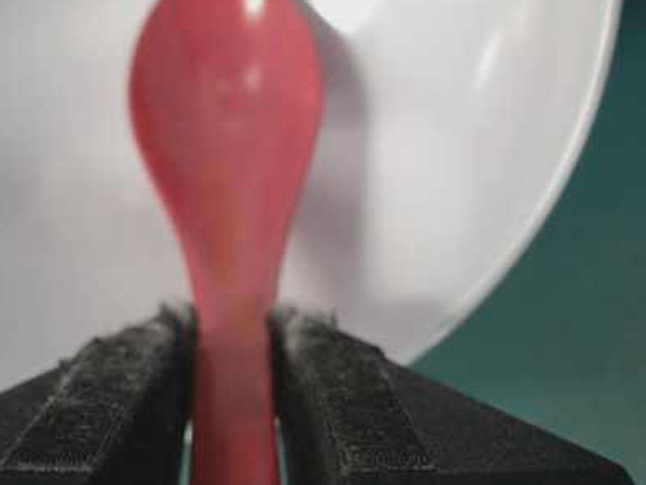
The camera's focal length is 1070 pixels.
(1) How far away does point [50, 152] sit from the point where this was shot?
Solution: The depth is 0.219m.
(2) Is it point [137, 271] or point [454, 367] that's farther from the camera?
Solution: Point [454, 367] sits farther back.
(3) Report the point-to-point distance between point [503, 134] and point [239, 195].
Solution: They're about 0.046m apart.
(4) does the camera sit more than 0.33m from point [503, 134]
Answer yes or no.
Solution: No
